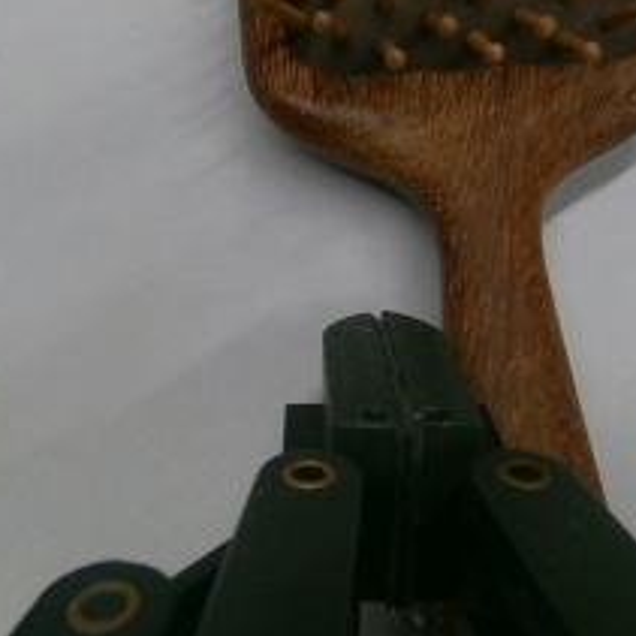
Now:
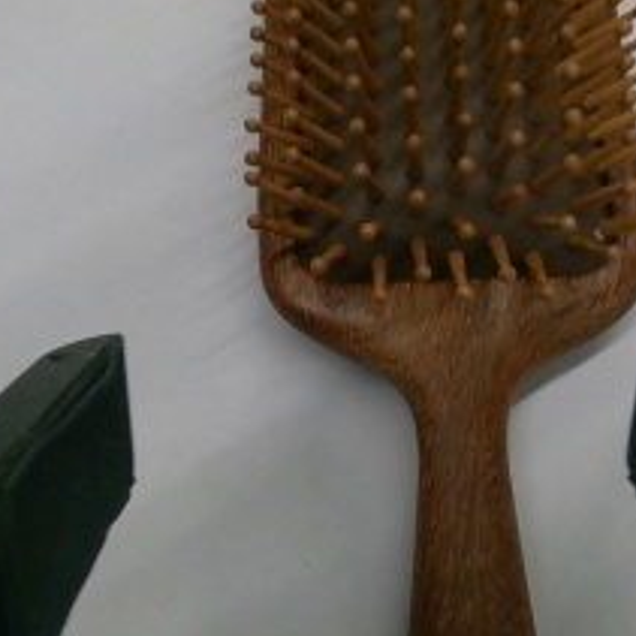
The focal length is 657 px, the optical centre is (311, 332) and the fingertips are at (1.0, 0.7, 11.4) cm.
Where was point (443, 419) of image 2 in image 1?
[469, 215]
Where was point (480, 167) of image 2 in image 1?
out of view
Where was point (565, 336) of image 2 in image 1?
[601, 126]
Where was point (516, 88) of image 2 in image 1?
out of view
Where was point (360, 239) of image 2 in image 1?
[365, 17]
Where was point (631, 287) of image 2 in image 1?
out of view
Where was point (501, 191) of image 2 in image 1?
out of view
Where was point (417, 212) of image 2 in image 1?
out of view
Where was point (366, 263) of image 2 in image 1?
[370, 49]
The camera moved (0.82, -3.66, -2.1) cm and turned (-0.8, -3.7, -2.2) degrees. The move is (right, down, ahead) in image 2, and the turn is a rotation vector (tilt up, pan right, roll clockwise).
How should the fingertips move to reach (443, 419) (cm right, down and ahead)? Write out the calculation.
In image 1: (469, 215)
Lens distortion: small
Without the rotation = (469, 215) rotated by (0.8, 3.7, 2.2) degrees = (520, 210)
Disparity in y = 210 - 419 = -209 px
Pixels from centre = 210 - 332 = -122 px
Depth = (focal length × move down - pixels from centre × move ahead) / disparity = (657 × (-3.66) - (-122) × (-2.1)) / (-209) = (-2404.62 - 256.2) / (-209) = -2660.82 / (-209) = 12.7 cm
Right of the camera = (x - centre x) × depth / focal length = (443 - 311) × 12.7 / 657 = 2.6 cm
Down from the camera = (y - centre y) × depth / focal length = (419 - 332) × 12.7 / 657 = 1.7 cm
Offset = (right, down, depth) - fingertips = (2.6, 1.7, 12.7) - (1.0, 0.7, 11.4) = (1.6, 1.0, 1.3) cm
Is that point where the fingertips would close? maybe
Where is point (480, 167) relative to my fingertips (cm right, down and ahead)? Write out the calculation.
In image 1: out of view, so can't triangulate
Estimated depth ≈ 13.2 cm
Right of the camera = (x - centre x) × depth / focal length = (480 - 311) × 13.2 / 657 = 3.4 cm
Down from the camera = (y - centre y) × depth / focal length = (167 - 332) × 13.2 / 657 = -3.3 cm
Offset = (right, down, depth) - fingertips = (3.4, -3.3, 13.2) - (1.0, 0.7, 11.4) = (2.4, -4.0, 1.8) cm
Is that point where the fingertips would close? no
